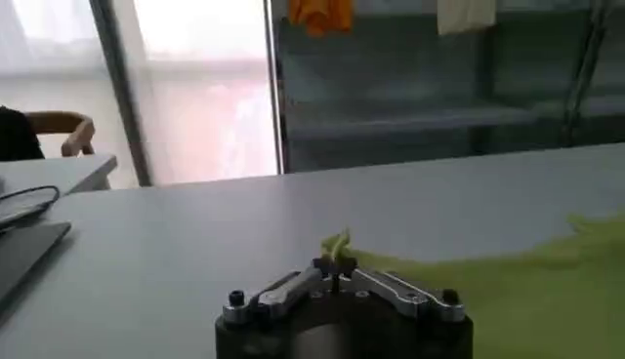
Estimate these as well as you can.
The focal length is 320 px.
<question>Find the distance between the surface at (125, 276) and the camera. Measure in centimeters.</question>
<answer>29.9 centimeters</answer>
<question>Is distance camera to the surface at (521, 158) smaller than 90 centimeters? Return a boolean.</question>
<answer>true</answer>
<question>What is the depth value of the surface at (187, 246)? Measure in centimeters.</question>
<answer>34.1 centimeters</answer>
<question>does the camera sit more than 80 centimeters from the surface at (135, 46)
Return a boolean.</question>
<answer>true</answer>
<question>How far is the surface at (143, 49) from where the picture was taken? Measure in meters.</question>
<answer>1.413 meters</answer>
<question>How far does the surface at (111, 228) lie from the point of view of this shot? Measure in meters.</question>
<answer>0.381 meters</answer>
